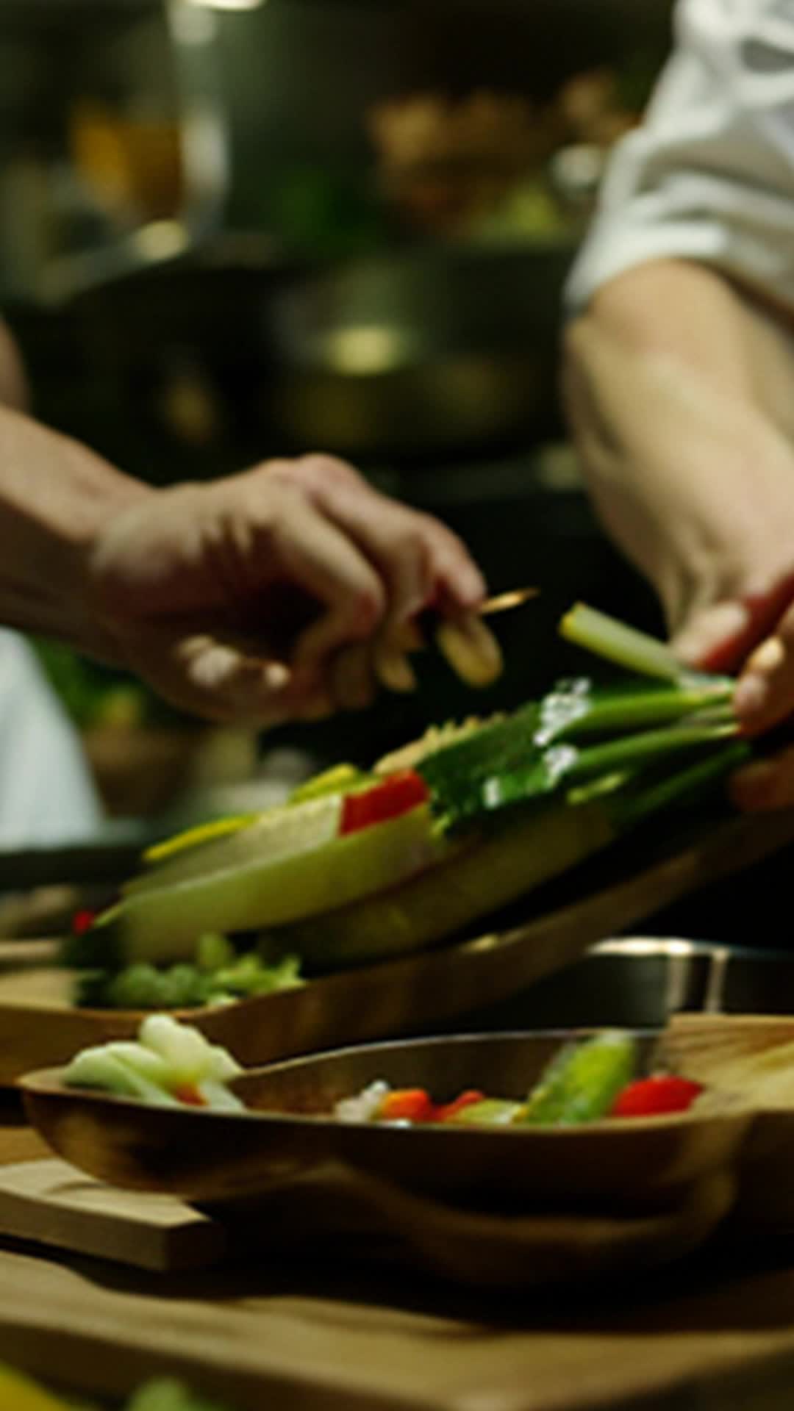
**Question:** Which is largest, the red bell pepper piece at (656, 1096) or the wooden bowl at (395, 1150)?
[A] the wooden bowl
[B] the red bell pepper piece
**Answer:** A

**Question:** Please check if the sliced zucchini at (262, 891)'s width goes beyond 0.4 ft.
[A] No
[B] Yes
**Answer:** A

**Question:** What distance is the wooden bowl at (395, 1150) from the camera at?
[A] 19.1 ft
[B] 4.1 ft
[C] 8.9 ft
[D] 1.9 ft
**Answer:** B

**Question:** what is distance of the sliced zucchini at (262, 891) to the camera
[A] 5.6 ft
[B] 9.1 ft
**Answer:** A

